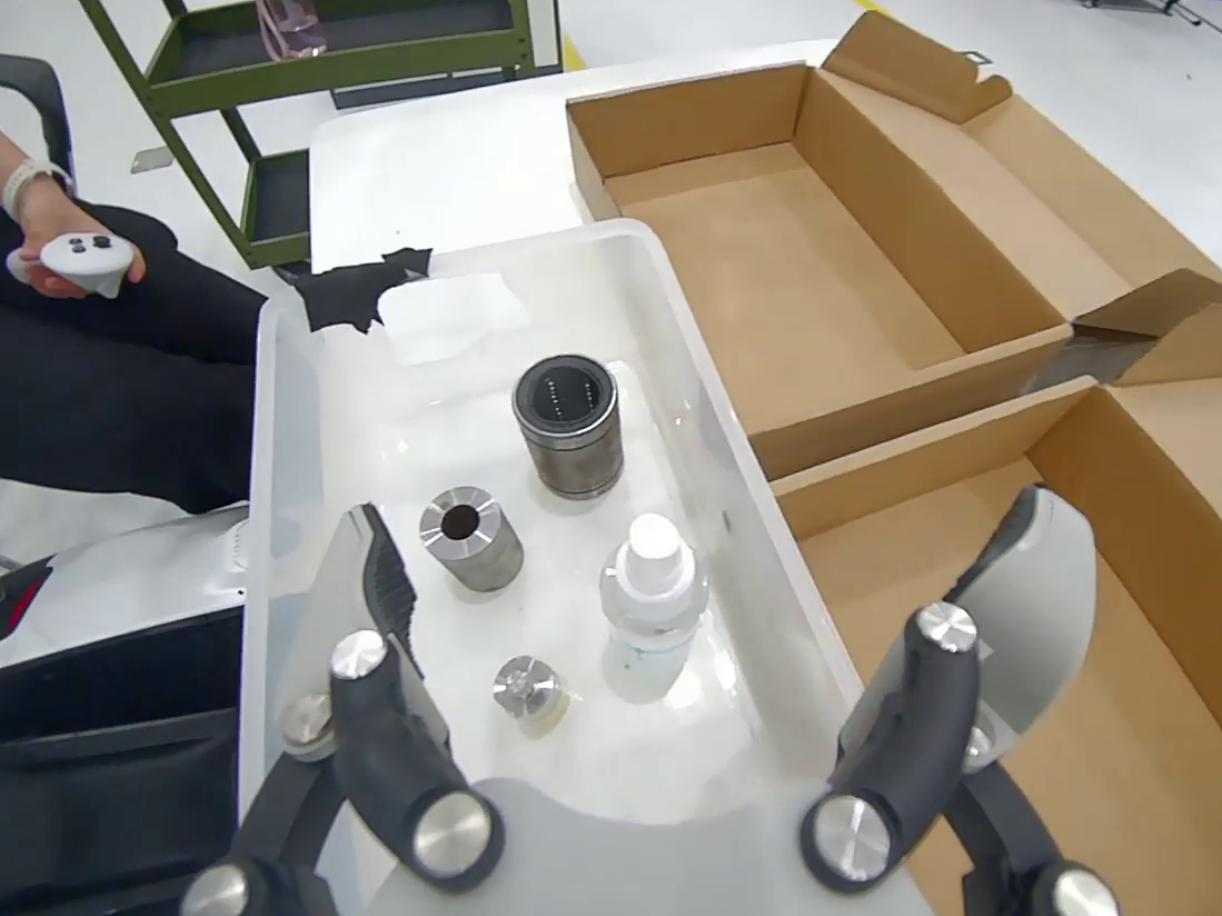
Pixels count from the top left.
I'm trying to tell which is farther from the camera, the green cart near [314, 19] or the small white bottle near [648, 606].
The green cart is farther.
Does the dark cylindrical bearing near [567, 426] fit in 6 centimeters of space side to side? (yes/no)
Yes.
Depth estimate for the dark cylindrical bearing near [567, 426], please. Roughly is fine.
It's about 25 centimeters away.
